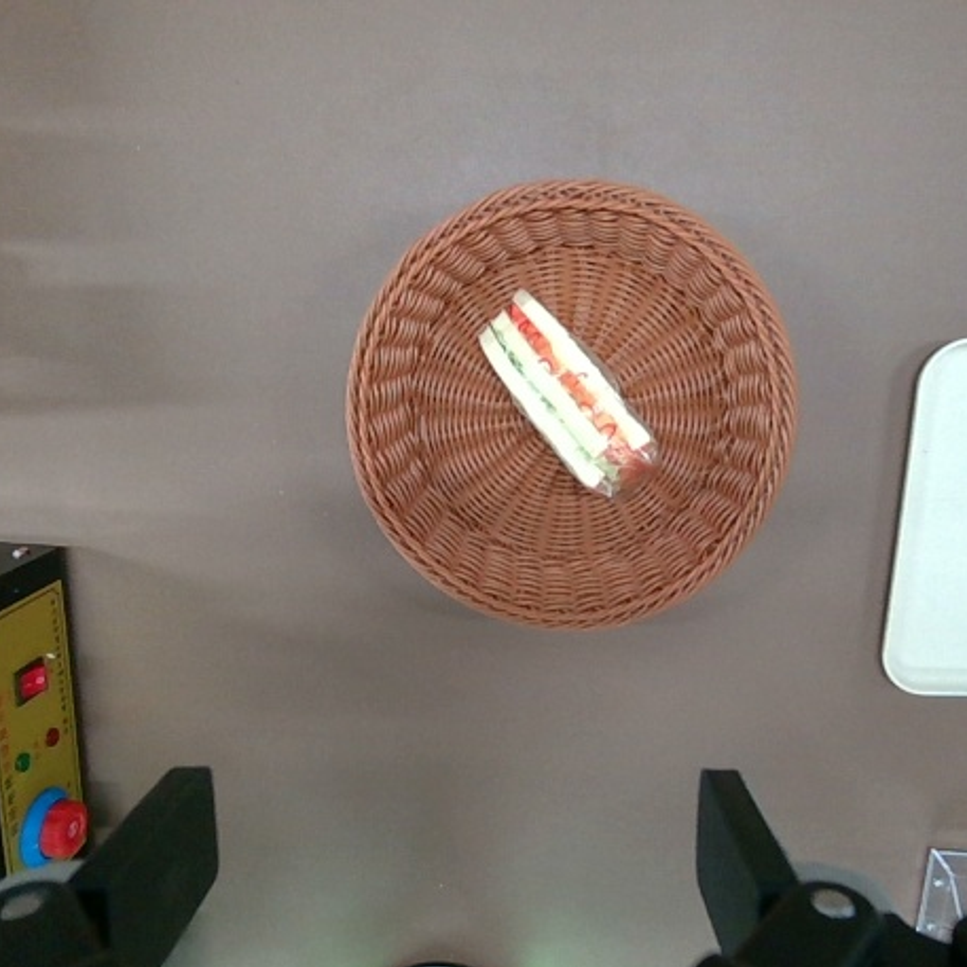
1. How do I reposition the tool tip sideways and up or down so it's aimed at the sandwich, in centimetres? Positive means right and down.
4.0, -7.0
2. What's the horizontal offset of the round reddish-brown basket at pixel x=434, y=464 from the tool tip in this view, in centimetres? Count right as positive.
-5.0
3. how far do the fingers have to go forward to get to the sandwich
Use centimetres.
34.1
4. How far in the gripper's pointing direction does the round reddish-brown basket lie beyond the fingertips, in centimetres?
43.9
